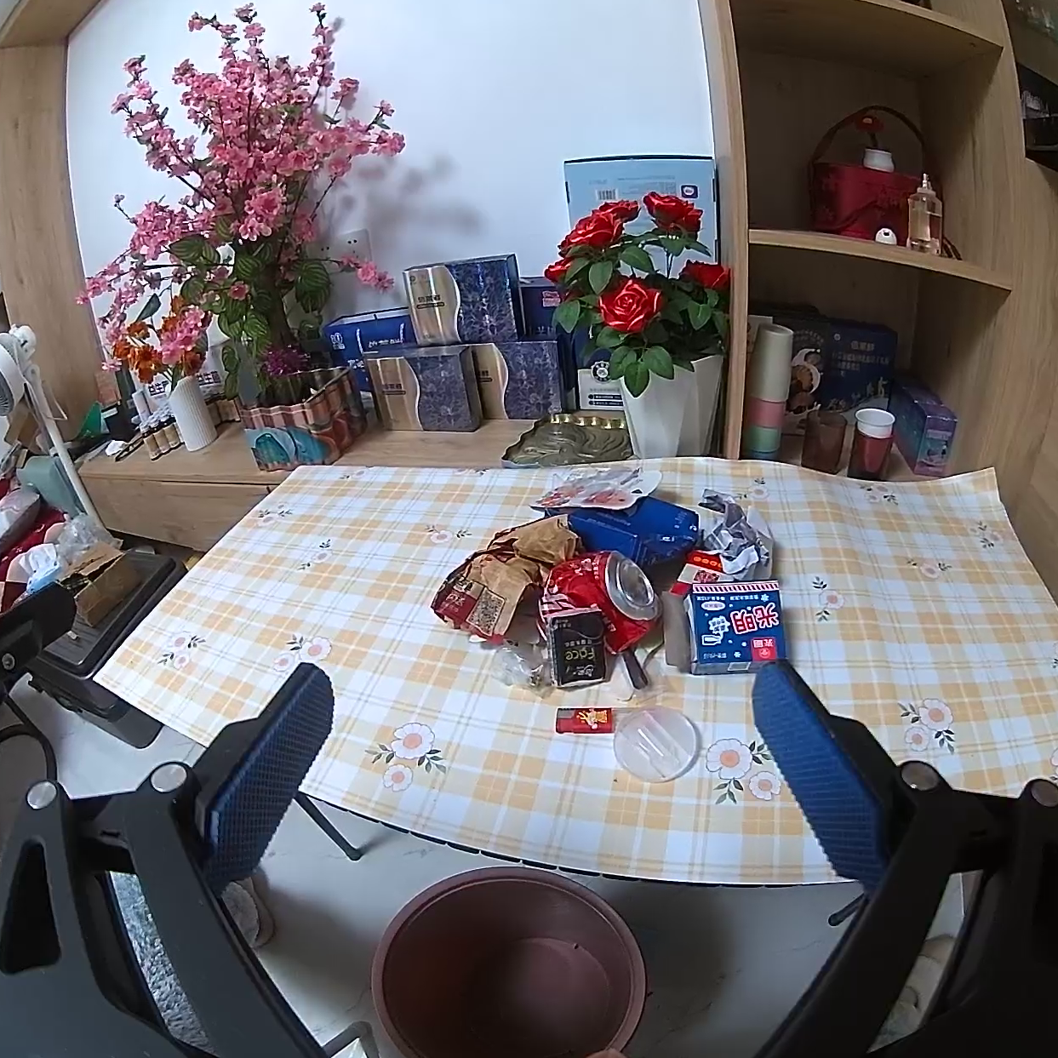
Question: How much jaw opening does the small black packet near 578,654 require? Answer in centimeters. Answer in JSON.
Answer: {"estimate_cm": 5.2}

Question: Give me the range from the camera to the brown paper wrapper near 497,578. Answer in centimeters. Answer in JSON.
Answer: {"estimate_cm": 47.9}

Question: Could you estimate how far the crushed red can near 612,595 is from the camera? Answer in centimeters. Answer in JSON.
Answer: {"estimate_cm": 42.6}

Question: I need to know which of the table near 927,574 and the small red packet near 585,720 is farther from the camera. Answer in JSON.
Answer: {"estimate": "table"}

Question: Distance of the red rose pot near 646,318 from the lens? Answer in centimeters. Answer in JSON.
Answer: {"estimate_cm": 59.9}

